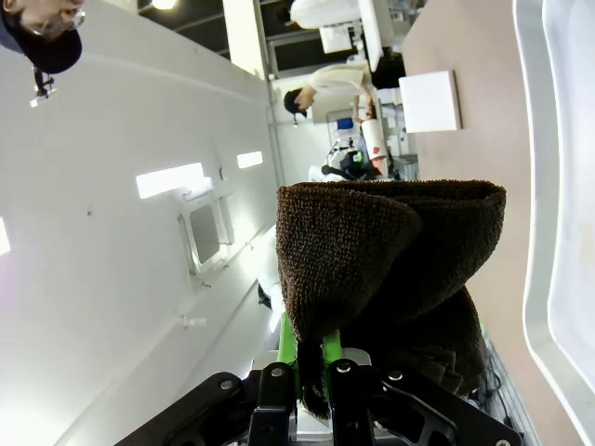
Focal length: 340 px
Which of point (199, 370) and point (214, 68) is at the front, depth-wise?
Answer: point (199, 370)
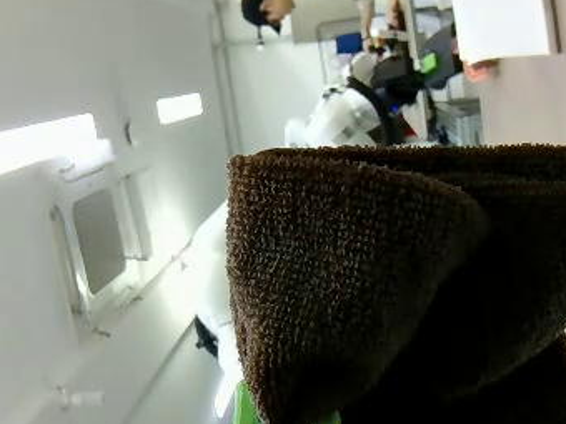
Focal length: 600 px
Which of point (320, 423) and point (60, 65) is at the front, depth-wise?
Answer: point (320, 423)
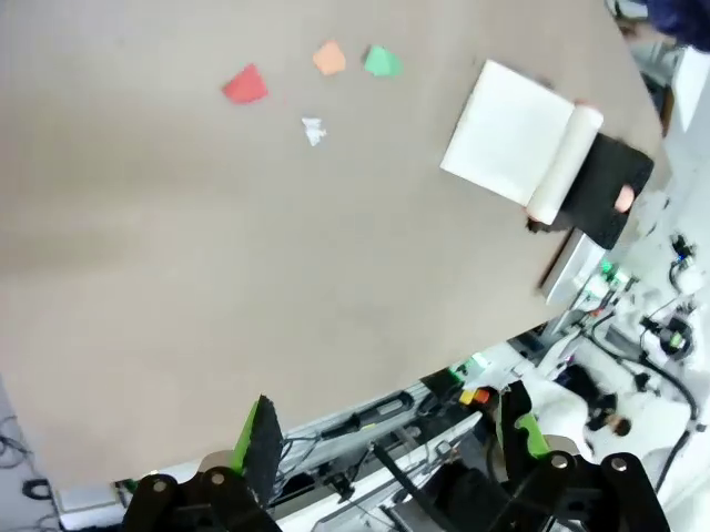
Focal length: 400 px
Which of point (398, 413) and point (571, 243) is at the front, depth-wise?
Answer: point (571, 243)
